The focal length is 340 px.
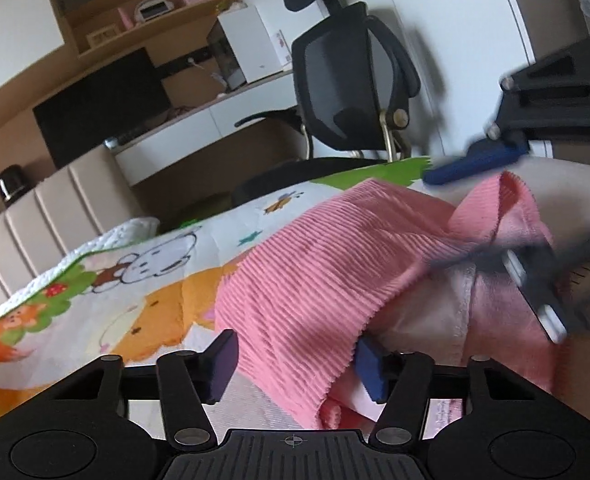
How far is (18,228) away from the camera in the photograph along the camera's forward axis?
117.8 centimetres

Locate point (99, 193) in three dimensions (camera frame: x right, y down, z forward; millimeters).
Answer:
(-774, -193, 1211)

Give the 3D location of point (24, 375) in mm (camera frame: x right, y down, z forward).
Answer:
(-367, 178, 334)

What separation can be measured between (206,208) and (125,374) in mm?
1624

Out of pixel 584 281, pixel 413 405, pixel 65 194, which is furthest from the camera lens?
pixel 65 194

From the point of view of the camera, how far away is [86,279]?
1.887 feet

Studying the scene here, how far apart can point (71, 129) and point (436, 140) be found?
5.792 feet

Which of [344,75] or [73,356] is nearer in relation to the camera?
[73,356]

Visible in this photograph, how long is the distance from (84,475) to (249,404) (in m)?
0.191

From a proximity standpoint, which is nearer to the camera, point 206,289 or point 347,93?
point 206,289

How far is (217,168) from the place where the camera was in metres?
1.827

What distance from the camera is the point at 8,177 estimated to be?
148.9cm

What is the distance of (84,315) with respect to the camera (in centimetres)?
45.9

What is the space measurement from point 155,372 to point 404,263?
122mm

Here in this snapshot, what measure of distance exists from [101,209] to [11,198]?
918 millimetres

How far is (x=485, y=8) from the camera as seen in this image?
570mm

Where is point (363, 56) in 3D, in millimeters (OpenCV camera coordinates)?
(189, -506, 845)

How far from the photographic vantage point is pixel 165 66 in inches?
65.98

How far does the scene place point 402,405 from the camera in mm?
71

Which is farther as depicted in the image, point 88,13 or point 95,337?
point 88,13

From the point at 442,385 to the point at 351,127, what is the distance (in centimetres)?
103.5

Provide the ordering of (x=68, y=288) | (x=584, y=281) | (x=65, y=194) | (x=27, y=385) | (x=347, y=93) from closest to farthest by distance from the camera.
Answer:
(x=584, y=281), (x=27, y=385), (x=68, y=288), (x=347, y=93), (x=65, y=194)

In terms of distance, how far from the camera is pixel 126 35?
1420mm
